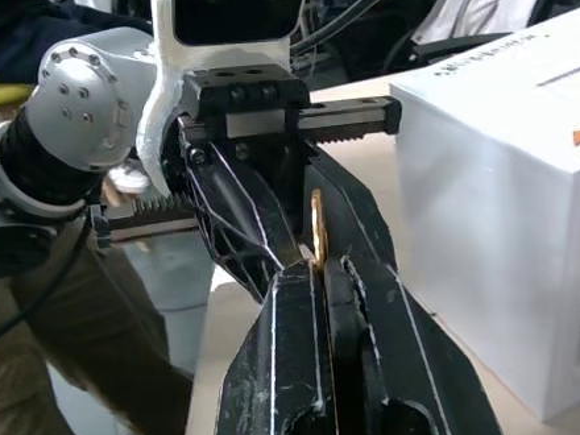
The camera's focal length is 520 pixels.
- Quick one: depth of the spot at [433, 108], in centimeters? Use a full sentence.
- Measured from the camera, the spot at [433, 108] is 26.8 centimeters away.
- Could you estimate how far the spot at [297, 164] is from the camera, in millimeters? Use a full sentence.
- Along the camera's viewing axis, the spot at [297, 164] is 178 millimeters out.
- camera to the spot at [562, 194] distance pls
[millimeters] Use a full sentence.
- From the viewpoint of this photo, the spot at [562, 194] is 200 millimeters away.
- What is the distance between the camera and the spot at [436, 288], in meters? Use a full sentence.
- The spot at [436, 288] is at a depth of 0.322 meters.
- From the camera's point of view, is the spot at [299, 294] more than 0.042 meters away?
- yes
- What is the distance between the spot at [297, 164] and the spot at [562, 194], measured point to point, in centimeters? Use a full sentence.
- The distance from the spot at [297, 164] to the spot at [562, 194] is 10.3 centimeters.
